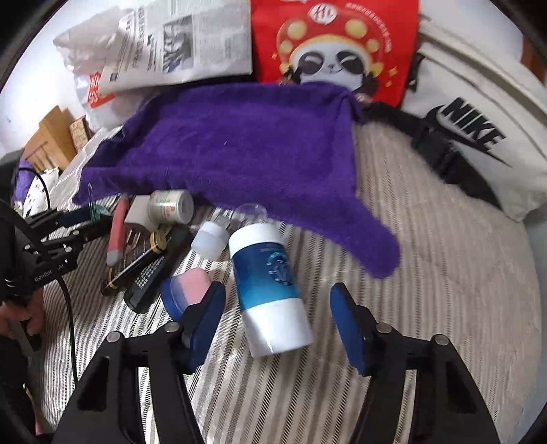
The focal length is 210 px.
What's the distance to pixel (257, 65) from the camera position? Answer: 9.6 inches.
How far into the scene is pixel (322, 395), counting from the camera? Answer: 3.9 inches.
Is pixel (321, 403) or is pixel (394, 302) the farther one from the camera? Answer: Pixel (394, 302).
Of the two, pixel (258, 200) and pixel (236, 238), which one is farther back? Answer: Pixel (258, 200).
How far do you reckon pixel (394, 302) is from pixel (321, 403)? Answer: 3.4 inches.
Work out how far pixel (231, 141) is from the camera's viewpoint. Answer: 8.9 inches.
